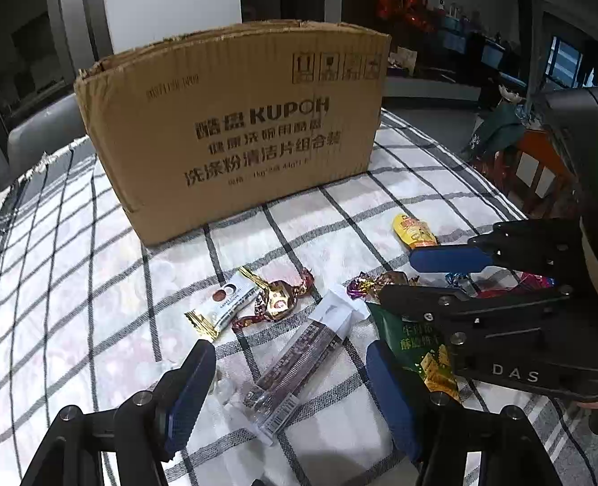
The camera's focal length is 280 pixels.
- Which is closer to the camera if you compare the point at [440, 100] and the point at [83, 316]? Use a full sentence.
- Comparing how far the point at [440, 100] and the point at [83, 316] are from the camera, the nearer is the point at [83, 316].
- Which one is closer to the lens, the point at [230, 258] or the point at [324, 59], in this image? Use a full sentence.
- Comparing the point at [230, 258] and the point at [324, 59], the smaller distance from the camera belongs to the point at [324, 59].
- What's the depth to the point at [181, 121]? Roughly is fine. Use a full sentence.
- The scene depth at the point at [181, 121] is 15 centimetres.
